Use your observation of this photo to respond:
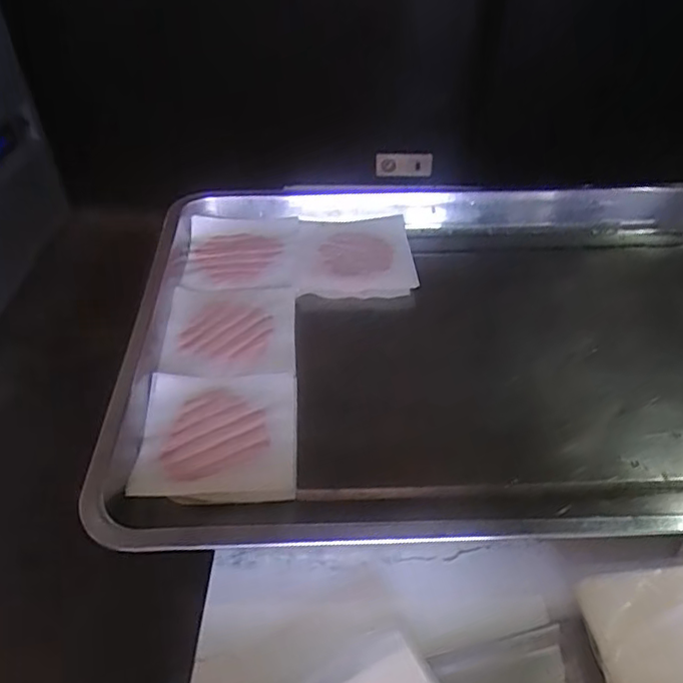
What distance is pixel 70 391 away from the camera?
1.521 meters

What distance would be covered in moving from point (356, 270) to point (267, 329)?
113 mm

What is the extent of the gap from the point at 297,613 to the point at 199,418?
15.8 cm

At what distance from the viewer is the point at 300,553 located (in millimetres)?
396

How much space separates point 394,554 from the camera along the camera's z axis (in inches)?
15.58

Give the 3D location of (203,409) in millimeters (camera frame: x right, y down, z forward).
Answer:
(-104, 51, 458)

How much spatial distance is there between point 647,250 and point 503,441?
30.5cm

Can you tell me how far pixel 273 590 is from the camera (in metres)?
0.379

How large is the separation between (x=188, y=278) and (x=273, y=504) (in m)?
0.248

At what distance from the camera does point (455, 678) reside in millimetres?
340

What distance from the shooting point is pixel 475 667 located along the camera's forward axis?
345 mm

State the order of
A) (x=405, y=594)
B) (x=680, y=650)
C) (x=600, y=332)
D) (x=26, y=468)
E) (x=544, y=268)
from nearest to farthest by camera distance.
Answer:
(x=680, y=650), (x=405, y=594), (x=600, y=332), (x=544, y=268), (x=26, y=468)

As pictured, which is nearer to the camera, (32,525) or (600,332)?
(600,332)

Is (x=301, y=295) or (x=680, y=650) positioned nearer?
(x=680, y=650)

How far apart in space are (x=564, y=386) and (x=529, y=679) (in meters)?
0.232

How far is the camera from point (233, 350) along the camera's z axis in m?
0.505

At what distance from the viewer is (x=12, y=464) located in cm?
148.6

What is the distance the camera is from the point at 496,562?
388mm

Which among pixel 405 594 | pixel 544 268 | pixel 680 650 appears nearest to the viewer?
pixel 680 650

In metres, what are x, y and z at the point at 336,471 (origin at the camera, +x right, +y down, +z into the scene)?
(-0.003, 0.092, 0.431)

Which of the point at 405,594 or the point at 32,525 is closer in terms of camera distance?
the point at 405,594

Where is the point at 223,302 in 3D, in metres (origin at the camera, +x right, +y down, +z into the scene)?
(-0.105, -0.035, 0.544)

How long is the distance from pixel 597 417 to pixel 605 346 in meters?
0.078
